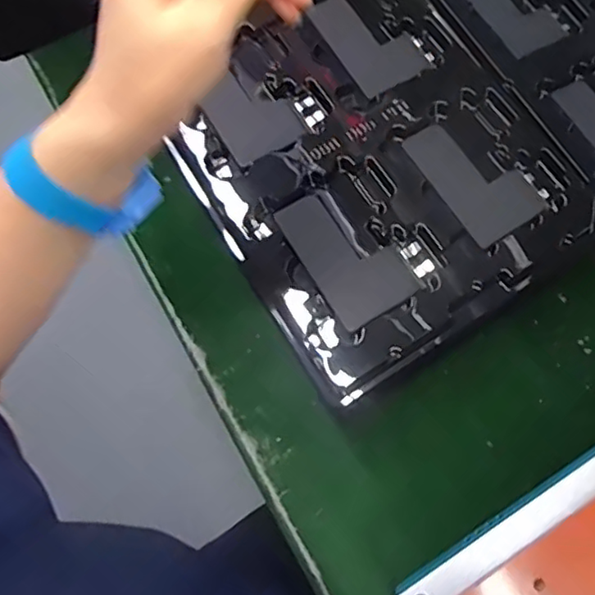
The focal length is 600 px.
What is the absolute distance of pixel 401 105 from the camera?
401mm

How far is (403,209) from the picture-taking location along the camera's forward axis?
0.377 m

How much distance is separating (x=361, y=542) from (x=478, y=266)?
0.192 metres

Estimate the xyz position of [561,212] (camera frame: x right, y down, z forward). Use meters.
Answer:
(0.171, -0.055, 0.358)

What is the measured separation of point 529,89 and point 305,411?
0.296 m

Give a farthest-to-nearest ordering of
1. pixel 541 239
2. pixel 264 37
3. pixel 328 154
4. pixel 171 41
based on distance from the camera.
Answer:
1. pixel 264 37
2. pixel 328 154
3. pixel 541 239
4. pixel 171 41

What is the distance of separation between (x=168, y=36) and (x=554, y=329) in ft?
1.004

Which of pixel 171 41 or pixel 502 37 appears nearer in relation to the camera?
pixel 171 41

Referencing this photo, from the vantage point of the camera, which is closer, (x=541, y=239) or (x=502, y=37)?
(x=541, y=239)

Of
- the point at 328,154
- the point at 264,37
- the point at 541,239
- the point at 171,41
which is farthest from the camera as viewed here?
the point at 264,37

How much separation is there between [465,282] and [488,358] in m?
0.077

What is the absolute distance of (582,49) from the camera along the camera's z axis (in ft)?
1.452

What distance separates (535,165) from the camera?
37.7cm

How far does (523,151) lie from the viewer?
0.374 metres

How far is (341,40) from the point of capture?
43.1 cm

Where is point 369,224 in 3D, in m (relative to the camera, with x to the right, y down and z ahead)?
(0.048, -0.048, 0.380)

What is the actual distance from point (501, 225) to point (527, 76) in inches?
6.13

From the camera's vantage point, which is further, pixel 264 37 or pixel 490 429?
pixel 264 37

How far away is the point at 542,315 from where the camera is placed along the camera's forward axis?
40.4 cm

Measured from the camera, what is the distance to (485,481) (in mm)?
381

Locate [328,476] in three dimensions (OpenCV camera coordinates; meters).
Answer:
(0.024, 0.117, 0.399)

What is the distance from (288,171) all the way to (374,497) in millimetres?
221

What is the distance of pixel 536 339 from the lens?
1.314ft
